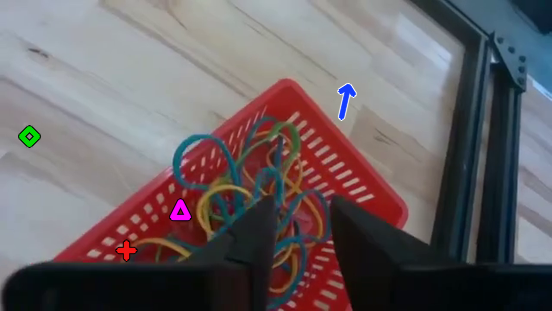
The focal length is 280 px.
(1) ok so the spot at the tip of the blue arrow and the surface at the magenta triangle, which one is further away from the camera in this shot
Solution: My answer is the spot at the tip of the blue arrow.
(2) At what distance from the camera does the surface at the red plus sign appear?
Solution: The depth is 137 mm.
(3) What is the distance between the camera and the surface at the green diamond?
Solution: Close to 159 mm.
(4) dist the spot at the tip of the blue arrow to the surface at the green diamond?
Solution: Approximately 238 mm.
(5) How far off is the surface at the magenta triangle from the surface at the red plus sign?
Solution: Around 32 mm, point to point.
